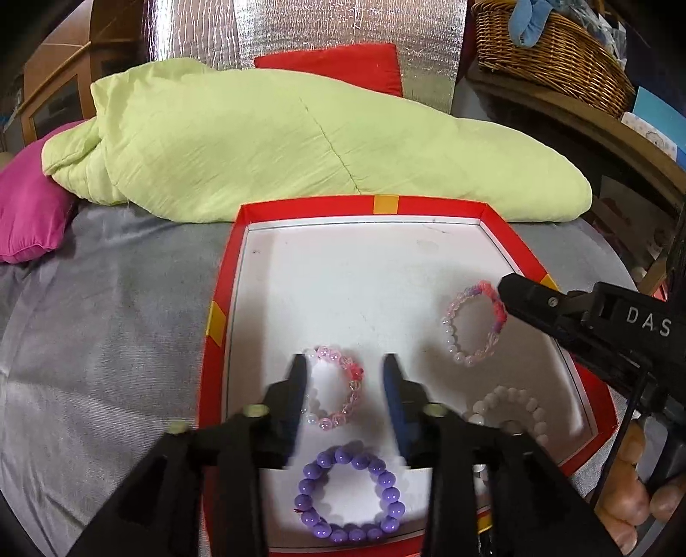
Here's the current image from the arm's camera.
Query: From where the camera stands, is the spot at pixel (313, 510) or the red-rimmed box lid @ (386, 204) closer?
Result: The spot at pixel (313, 510).
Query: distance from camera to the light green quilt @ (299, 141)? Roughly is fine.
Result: 9 inches.
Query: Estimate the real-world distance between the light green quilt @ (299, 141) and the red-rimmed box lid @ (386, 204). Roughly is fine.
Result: 4 inches.
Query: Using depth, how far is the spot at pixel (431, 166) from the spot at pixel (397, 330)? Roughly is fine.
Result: 7 inches.
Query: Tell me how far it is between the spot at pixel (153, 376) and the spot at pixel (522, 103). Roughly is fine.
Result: 34 inches.
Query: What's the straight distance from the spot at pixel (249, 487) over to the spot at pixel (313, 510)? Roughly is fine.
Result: 3 inches.
